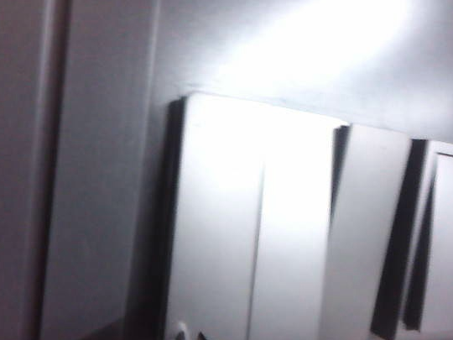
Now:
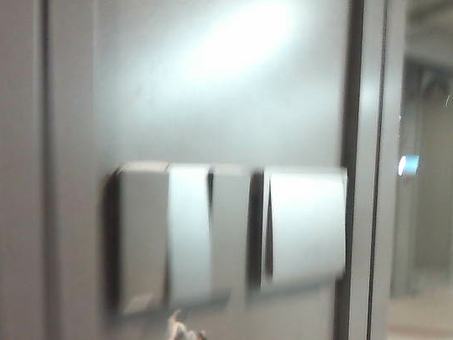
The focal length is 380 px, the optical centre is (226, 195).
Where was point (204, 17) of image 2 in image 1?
out of view
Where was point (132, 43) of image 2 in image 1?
out of view
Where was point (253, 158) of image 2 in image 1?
[412, 118]
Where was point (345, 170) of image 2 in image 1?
out of view
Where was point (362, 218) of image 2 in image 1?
out of view
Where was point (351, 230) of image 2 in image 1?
out of view
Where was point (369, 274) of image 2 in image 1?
out of view
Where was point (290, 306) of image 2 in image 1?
out of view
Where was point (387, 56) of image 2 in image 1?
out of view
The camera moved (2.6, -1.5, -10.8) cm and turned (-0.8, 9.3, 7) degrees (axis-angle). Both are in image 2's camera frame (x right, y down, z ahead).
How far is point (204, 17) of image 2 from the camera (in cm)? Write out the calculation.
Same point in image 1: out of view, so can't triangulate
Depth by eye ≈ 24.6 cm
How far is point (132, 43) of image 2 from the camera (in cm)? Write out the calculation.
Same point in image 1: out of view, so can't triangulate
Depth by eye ≈ 22.2 cm
